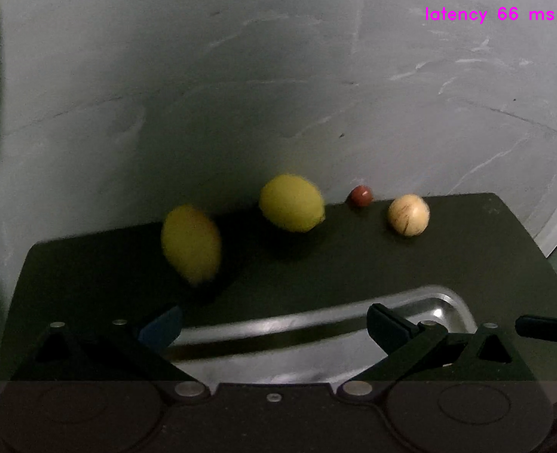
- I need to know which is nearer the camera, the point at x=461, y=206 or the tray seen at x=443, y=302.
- The tray seen at x=443, y=302.
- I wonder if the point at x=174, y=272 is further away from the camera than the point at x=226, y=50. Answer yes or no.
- Yes.
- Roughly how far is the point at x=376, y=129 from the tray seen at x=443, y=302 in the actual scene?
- 17.4 cm.
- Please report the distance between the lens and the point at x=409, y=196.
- 28.0 cm.
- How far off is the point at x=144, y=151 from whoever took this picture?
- 22.5 cm.
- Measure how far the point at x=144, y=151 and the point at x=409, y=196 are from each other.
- 26.1 cm.
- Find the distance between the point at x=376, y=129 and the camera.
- 26.0 cm.
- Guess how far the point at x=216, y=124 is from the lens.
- 22.5 cm.
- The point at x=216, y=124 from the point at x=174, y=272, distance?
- 13.3 cm.
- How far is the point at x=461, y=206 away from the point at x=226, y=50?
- 34.2 cm.
